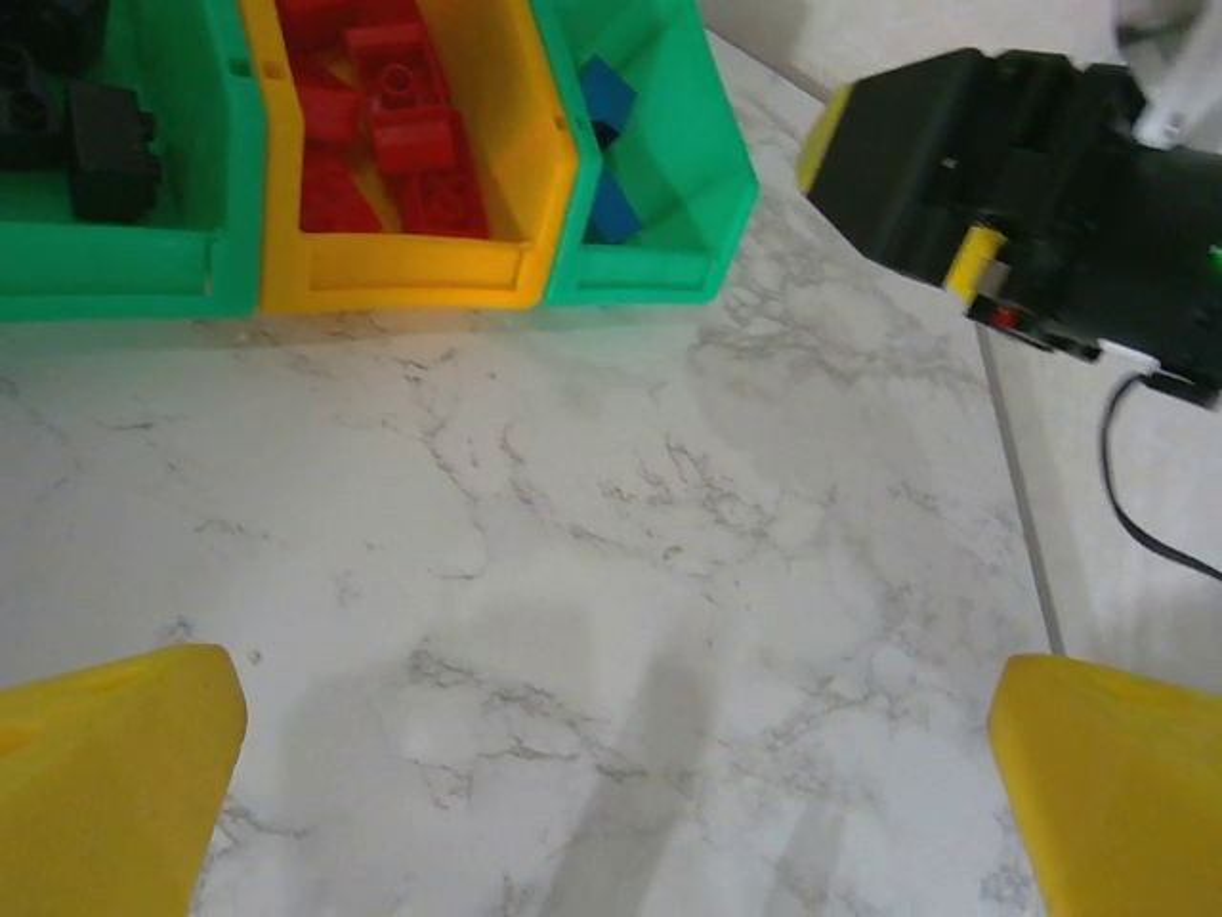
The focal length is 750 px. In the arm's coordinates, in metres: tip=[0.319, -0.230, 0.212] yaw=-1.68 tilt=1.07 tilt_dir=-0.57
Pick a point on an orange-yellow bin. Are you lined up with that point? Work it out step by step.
Orange-yellow bin: at (333, 272)
Going straight down, the gripper lands at: (228, 721)
Offset right in the image ≈ -0.004 m
Offset up in the image ≈ 0.149 m
Image right, in the arm's axes = (cos(yaw), sin(yaw)) = (cos(-1.68), sin(-1.68)) = (-0.109, -0.994)
Image up, in the arm's axes = (-sin(yaw), cos(yaw)) = (0.994, -0.109)
Move = offset right * image right + offset up * image up = -0.004 * (-0.109, -0.994) + 0.149 * (0.994, -0.109) = (0.149, -0.012) m
New position = tip + move = (0.319, -0.230) + (0.149, -0.012) = (0.468, -0.242) m
Length of the move = sqrt(0.149^2 + (-0.012)^2) = 0.149 m
Lined up (within 0.02 m)? 0.149 >= 0.02, so no
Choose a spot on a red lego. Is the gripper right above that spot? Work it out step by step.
Red lego: at (329, 100)
Going straight down, the gripper lands at: (228, 721)
Offset right in the image ≈ -0.017 m (as if seen from straight overhead; perspective puts the point's pixel right of the landing spot)
Offset up in the image ≈ 0.223 m
Image right, in the arm's axes = (cos(yaw), sin(yaw)) = (cos(-1.68), sin(-1.68)) = (-0.109, -0.994)
Image up, in the arm's axes = (-sin(yaw), cos(yaw)) = (0.994, -0.109)
Move = offset right * image right + offset up * image up = -0.017 * (-0.109, -0.994) + 0.223 * (0.994, -0.109) = (0.224, -0.007) m
New position = tip + move = (0.319, -0.230) + (0.224, -0.007) = (0.543, -0.237) m
Length of the move = sqrt(0.224^2 + (-0.007)^2) = 0.224 m
Lined up (within 0.02 m)? 0.224 >= 0.02, so no
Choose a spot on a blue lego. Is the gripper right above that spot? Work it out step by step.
Blue lego: at (608, 96)
Going straight down, the gripper lands at: (228, 721)
Offset right in the image ≈ 0.117 m
Offset up in the image ≈ 0.319 m
Image right, in the arm's axes = (cos(yaw), sin(yaw)) = (cos(-1.68), sin(-1.68)) = (-0.109, -0.994)
Image up, in the arm's axes = (-sin(yaw), cos(yaw)) = (0.994, -0.109)
Move = offset right * image right + offset up * image up = 0.117 * (-0.109, -0.994) + 0.319 * (0.994, -0.109) = (0.304, -0.151) m
New position = tip + move = (0.319, -0.230) + (0.304, -0.151) = (0.623, -0.381) m
Length of the move = sqrt(0.304^2 + (-0.151)^2) = 0.339 m
Lined up (within 0.02 m)? 0.339 >= 0.02, so no
